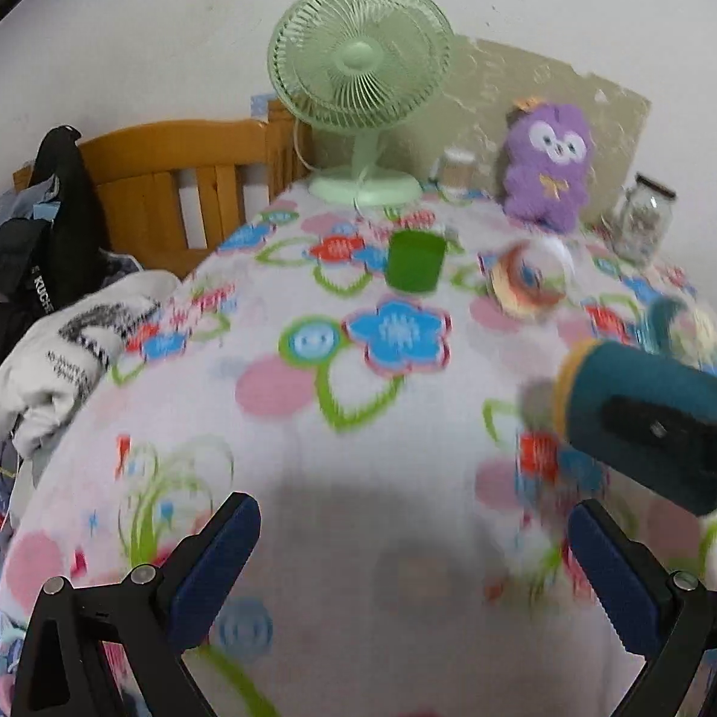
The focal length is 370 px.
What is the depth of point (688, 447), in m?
0.09
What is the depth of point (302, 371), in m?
0.25
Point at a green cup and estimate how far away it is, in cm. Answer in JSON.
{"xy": [416, 253], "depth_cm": 29.2}
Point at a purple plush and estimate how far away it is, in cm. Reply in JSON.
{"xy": [550, 144], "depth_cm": 43.5}
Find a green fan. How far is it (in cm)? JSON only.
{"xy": [359, 73], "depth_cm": 29.2}
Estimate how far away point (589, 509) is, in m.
0.10
